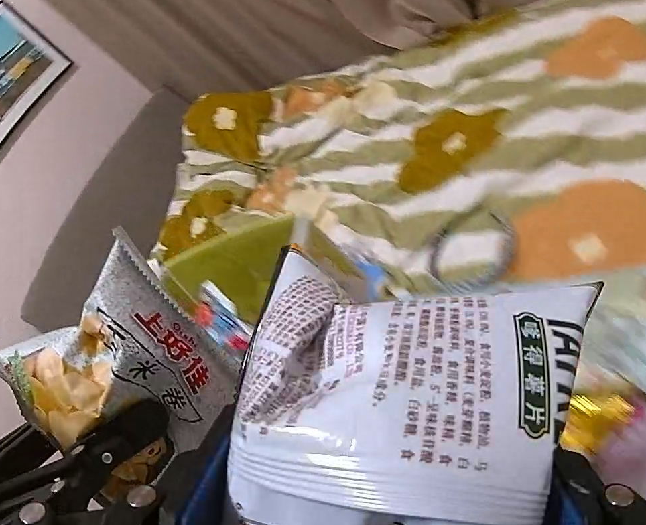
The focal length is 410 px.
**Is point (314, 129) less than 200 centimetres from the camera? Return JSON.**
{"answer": true}

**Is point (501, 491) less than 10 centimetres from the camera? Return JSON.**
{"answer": true}

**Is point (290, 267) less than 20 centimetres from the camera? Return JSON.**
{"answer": true}

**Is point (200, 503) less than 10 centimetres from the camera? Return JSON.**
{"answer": true}

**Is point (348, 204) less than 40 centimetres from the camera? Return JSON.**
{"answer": false}

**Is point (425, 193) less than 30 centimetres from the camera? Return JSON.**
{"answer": false}

